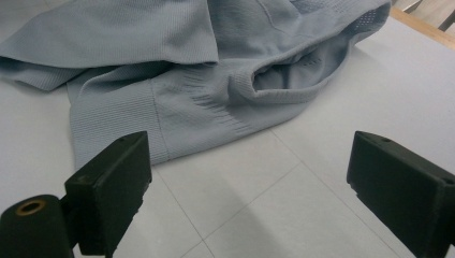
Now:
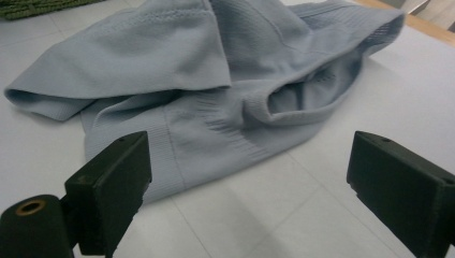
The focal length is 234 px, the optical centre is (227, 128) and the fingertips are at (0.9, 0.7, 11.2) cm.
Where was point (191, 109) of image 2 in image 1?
[178, 83]
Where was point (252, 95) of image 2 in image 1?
[238, 71]
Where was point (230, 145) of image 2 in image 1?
[215, 120]
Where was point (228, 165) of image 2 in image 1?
[212, 139]
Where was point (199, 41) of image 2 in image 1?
[188, 15]
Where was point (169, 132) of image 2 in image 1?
[154, 103]
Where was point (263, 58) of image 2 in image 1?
[251, 39]
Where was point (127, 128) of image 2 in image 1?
[113, 99]
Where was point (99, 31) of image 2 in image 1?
[87, 1]
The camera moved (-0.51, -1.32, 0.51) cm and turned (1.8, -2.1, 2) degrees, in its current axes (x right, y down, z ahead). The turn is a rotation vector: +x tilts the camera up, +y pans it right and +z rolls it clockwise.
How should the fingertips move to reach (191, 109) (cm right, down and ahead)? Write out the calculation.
Match in image 1: (178, 83)
Lens distortion: small
With the camera's turn undone = (178, 83) rotated by (-1.8, 2.1, -2) degrees = (186, 92)
Parallax in y = 92 - 109 = -17 px
Pixels from centre = 92 - 128 = -36 px
Depth = (focal length * move down - pixels from centre * move ahead) / parallax = (234 * (-1.32) - (-36) * 0.51) / (-17) = (-308.88 - (-18.36)) / (-17) = -290.52 / (-17) = 17.1 cm
Right of the camera = (x - centre x) * depth / focal length = (191 - 227) * 17.1 / 234 = -2.6 cm
Down from the camera = (y - centre y) * depth / focal length = (109 - 128) * 17.1 / 234 = -1.4 cm
Offset = (right, down, depth) - fingertips = (-2.6, -1.4, 17.1) - (0.9, 0.7, 11.2) = (-3.5, -2.1, 5.9) cm
Between the fingers? no
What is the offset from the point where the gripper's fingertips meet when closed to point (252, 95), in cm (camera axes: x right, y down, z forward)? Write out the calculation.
Match in image 1: (238, 71)
Lens distortion: small
With the camera's turn undone = (238, 71) rotated by (-1.8, 2.1, -2) degrees = (245, 78)
Parallax in y = 78 - 95 = -17 px
Pixels from centre = 78 - 128 = -50 px
Depth = (focal length * move down - pixels from centre * move ahead) / parallax = (234 * (-1.32) - (-50) * 0.51) / (-17) = (-308.88 - (-25.5)) / (-17) = -283.38 / (-17) = 16.7 cm
Right of the camera = (x - centre x) * depth / focal length = (252 - 227) * 16.7 / 234 = 1.8 cm
Down from the camera = (y - centre y) * depth / focal length = (95 - 128) * 16.7 / 234 = -2.4 cm
Offset = (right, down, depth) - fingertips = (1.8, -2.4, 16.7) - (0.9, 0.7, 11.2) = (0.9, -3.1, 5.5) cm
Between the fingers? no
